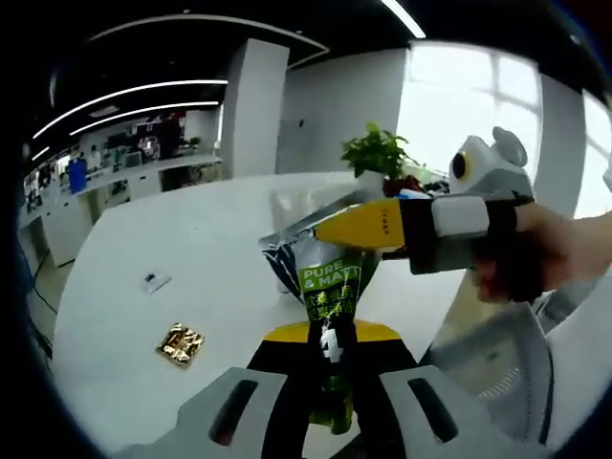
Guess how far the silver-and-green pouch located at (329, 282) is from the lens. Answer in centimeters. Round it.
11 centimeters

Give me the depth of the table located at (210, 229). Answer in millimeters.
501 millimeters

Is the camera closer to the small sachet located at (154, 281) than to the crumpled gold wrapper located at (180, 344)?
No

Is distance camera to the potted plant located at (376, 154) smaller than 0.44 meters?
No

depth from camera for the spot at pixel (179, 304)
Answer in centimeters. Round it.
26 centimeters

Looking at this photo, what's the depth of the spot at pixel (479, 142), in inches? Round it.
5 inches

